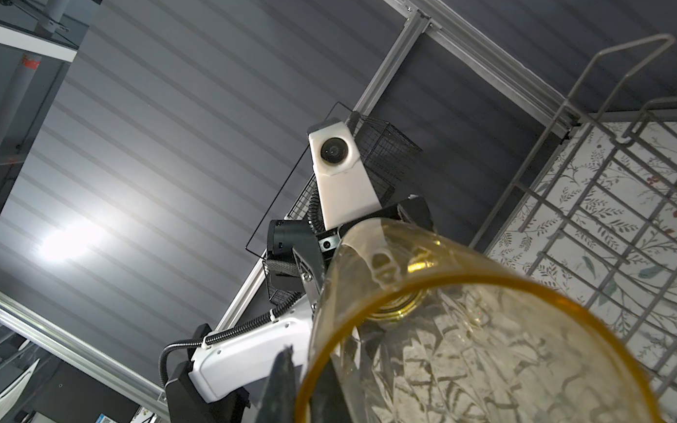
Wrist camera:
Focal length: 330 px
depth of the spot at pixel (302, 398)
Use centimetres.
7.7
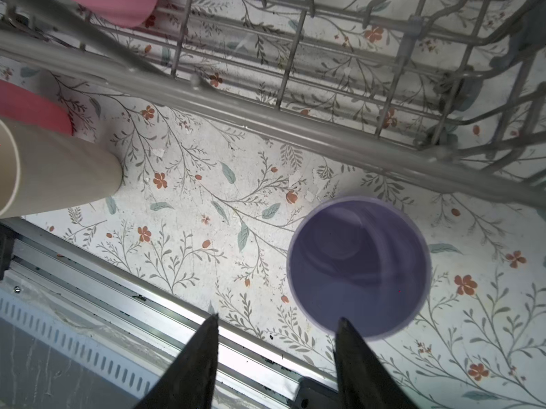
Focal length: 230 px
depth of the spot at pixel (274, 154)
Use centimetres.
23.7
